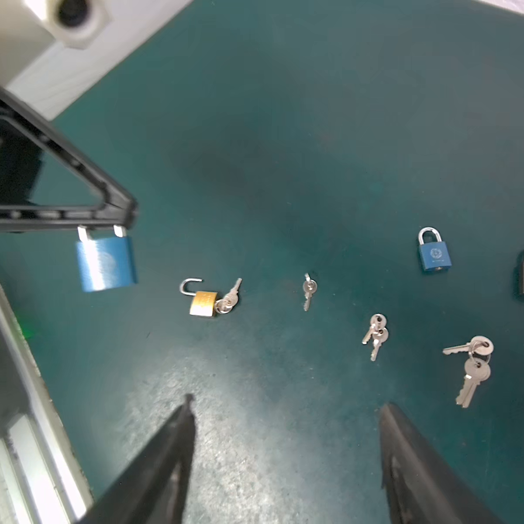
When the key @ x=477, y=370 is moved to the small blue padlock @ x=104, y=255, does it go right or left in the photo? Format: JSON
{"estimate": "left"}

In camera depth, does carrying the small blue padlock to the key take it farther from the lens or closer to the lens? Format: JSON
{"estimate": "farther"}

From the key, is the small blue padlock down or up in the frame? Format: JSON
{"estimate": "up"}

